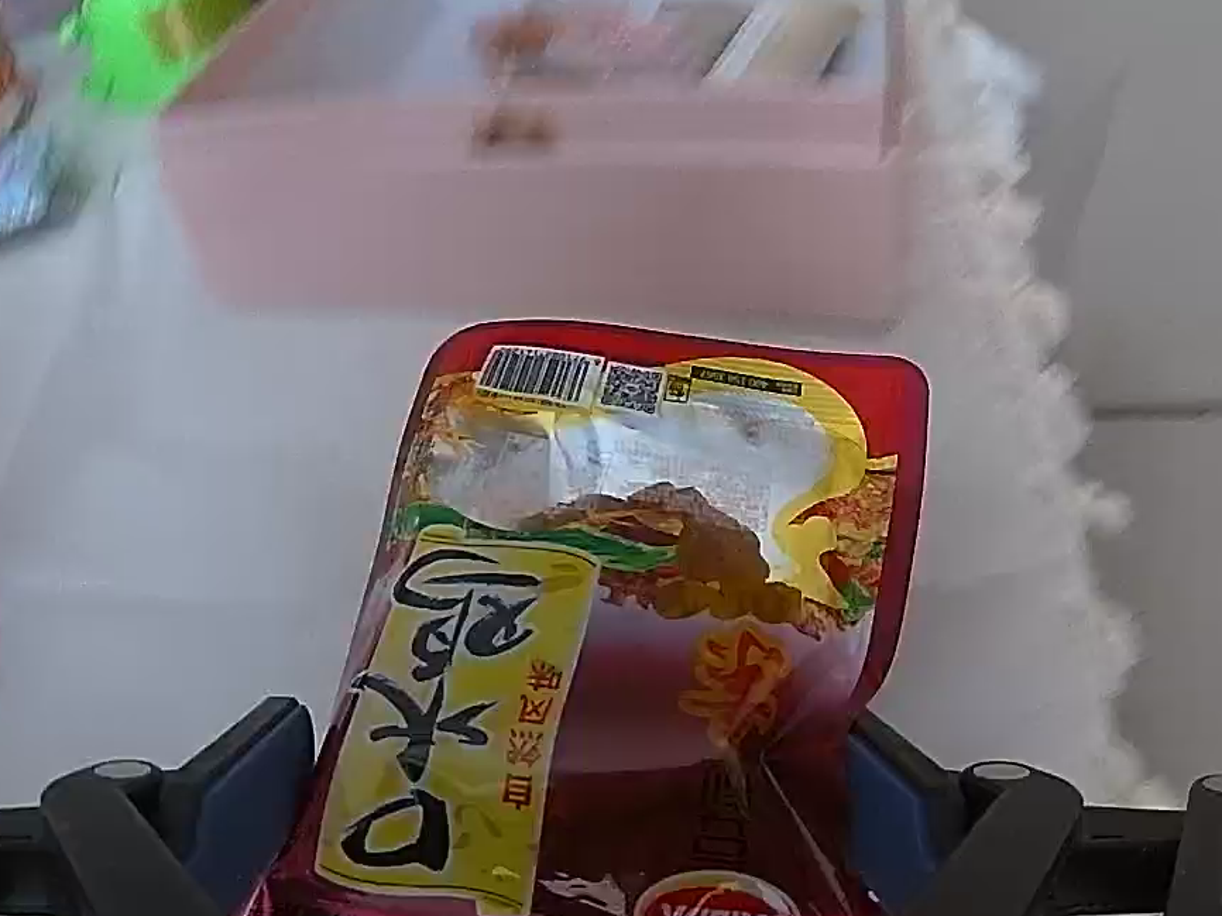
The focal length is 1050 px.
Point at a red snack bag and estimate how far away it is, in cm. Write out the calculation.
Position in the image: (615, 645)
Opposite edges: (352, 636), (874, 694)
Size in the image = sqrt((874 - 352)^2 + (694 - 636)^2) = 525 px
Actual size: about 6.9 cm
Depth = focal length * actual size / size in the image = 1050 * 6.9 / 525 = 13.8 cm
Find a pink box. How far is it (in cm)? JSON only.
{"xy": [545, 194], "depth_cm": 25.1}
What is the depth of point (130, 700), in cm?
22.1
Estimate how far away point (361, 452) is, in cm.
26.0
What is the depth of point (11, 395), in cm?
30.4
